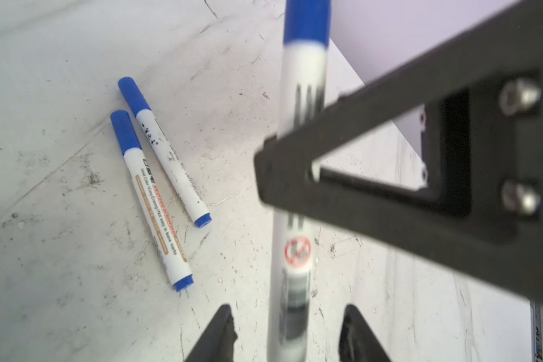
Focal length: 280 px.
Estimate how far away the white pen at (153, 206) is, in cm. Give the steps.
Real size ≈ 13.8 cm
Edges: (116, 110), (185, 288)
Size in pixels = sqrt((185 - 116)^2 + (288 - 110)^2) = 191 px
Depth = focal length * real size / size in pixels = 280 * 13.8 / 191 = 20.2 cm
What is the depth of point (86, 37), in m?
0.25
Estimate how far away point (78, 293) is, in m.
0.16
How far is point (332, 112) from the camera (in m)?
0.07
